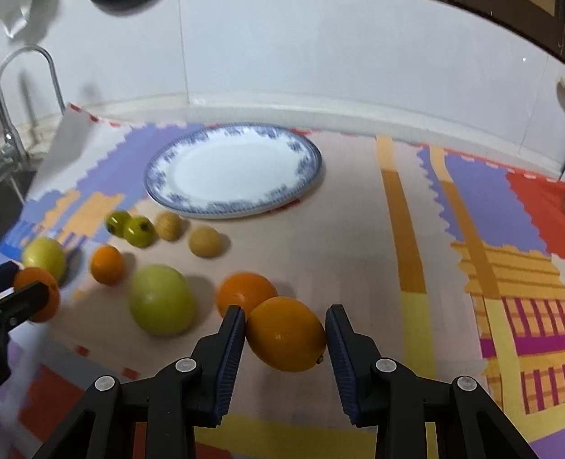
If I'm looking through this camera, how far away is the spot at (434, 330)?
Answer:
The camera is separated from the spot at (434, 330) by 18.2 centimetres.
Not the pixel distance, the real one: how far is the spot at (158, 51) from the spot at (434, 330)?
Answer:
Measured point to point, the spot at (158, 51) and the spot at (434, 330) are 52.3 centimetres apart.
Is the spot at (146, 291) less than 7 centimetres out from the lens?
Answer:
nope
